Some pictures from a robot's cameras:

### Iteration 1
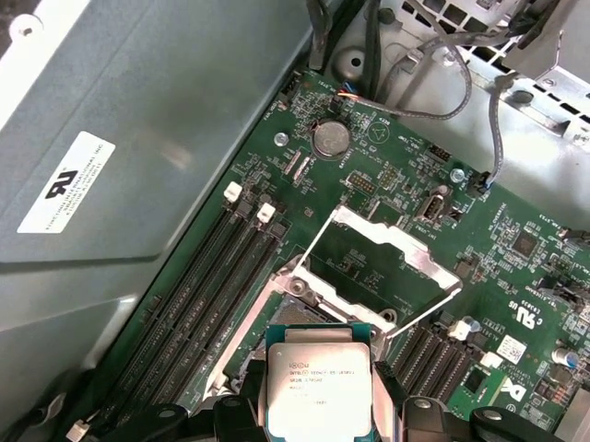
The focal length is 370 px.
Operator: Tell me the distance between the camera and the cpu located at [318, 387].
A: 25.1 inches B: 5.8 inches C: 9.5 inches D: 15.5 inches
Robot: B
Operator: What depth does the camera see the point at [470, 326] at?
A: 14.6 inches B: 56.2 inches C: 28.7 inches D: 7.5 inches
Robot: D
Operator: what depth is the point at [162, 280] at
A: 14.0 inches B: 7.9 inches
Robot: B

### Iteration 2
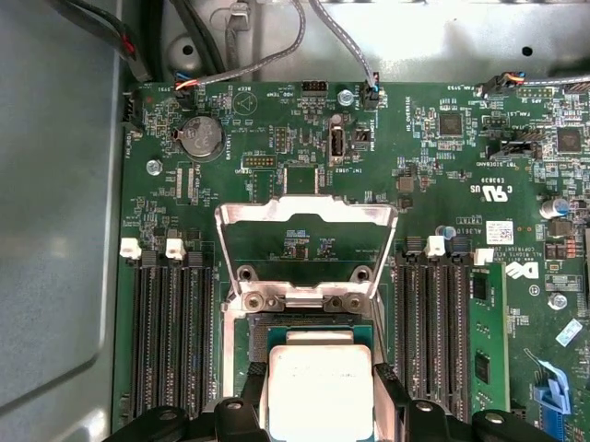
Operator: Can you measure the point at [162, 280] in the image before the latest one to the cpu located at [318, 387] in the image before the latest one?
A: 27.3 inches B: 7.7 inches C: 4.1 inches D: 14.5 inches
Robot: C
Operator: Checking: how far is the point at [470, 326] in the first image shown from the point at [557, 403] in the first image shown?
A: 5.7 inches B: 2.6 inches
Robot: B
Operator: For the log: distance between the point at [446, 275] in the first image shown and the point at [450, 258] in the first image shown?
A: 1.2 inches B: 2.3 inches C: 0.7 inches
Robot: B
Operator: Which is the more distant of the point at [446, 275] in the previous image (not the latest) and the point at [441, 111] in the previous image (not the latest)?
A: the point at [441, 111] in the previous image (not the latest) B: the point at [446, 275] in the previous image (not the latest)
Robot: A
